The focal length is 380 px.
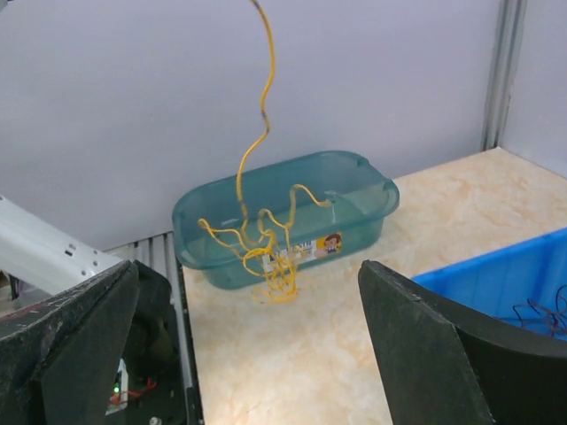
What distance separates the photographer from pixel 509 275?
1.486ft

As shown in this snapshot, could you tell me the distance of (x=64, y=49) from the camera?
55.5 cm

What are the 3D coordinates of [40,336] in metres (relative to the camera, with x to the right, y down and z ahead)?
(-0.051, 0.026, 0.077)

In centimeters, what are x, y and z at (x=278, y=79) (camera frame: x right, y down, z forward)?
(-1.0, -23.6, 68.2)

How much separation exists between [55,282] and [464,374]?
0.416m

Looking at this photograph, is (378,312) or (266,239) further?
(266,239)

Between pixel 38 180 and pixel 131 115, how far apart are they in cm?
20.0

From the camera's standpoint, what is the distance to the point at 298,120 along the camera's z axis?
0.733 m

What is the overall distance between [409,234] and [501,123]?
39.7cm

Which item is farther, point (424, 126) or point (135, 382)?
point (424, 126)

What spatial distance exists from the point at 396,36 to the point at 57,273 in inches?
26.42

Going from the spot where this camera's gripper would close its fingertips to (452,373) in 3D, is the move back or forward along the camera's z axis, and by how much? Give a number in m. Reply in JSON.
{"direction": "back", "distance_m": 0.066}

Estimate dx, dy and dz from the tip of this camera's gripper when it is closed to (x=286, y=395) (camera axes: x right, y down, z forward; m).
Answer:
(0.016, 0.194, 0.301)

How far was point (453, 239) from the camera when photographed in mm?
629

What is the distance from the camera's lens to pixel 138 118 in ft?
2.095

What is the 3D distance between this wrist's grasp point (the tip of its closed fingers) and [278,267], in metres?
0.446

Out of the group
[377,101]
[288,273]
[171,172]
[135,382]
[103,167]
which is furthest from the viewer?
[377,101]

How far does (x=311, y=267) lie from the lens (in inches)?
24.45

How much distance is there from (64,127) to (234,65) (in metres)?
0.301

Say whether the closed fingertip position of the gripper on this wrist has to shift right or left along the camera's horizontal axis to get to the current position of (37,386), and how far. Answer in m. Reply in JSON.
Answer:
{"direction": "left", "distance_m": 0.038}

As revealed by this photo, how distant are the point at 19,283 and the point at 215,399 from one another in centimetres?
46.4

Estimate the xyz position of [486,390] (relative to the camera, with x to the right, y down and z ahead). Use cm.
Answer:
(3.7, 3.2, 7.1)

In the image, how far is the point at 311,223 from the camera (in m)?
0.721

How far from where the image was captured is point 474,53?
30.68 inches

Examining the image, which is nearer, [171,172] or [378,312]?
[378,312]

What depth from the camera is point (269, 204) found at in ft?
2.507

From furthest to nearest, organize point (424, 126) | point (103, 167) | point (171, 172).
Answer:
point (424, 126) → point (171, 172) → point (103, 167)
